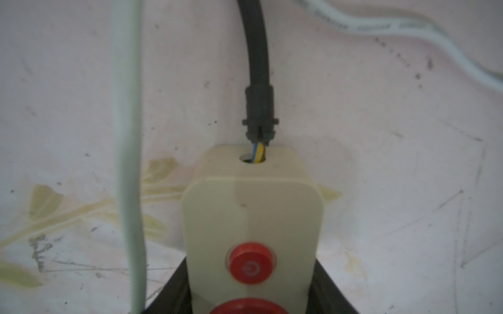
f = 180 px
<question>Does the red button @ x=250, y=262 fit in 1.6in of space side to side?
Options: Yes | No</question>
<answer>Yes</answer>
